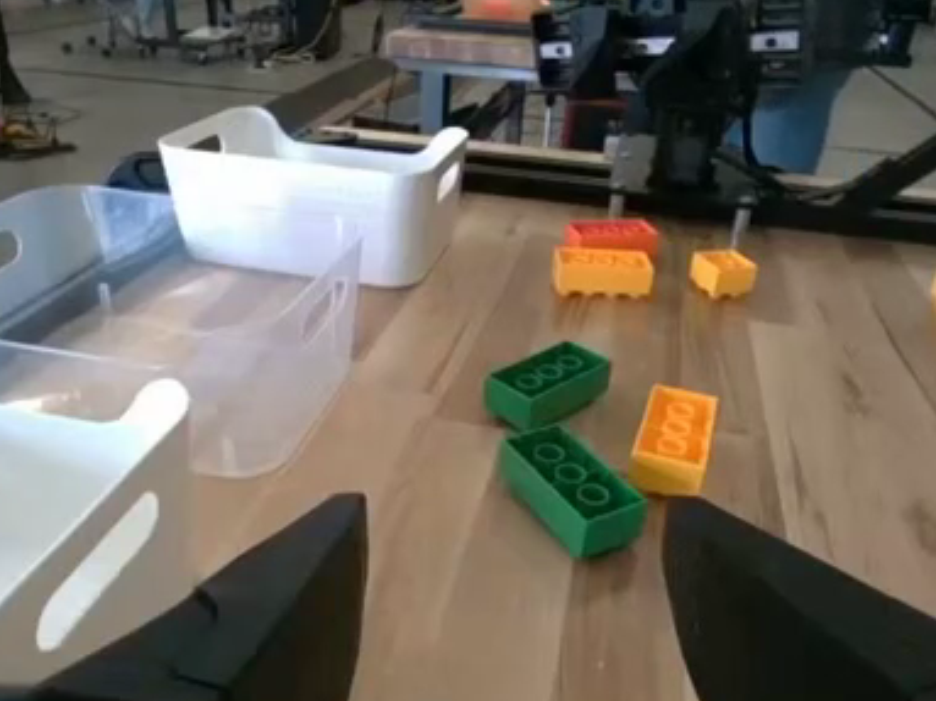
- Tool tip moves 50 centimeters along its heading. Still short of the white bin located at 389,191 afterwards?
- No
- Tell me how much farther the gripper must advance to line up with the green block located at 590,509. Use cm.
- Approx. 18.6 centimeters
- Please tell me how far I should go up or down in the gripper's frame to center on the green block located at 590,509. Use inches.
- 3.7 inches down
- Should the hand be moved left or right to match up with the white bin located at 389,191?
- Left
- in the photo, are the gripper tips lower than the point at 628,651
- No
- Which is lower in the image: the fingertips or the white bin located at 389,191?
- The fingertips
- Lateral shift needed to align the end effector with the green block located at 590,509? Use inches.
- 1.7 inches to the right
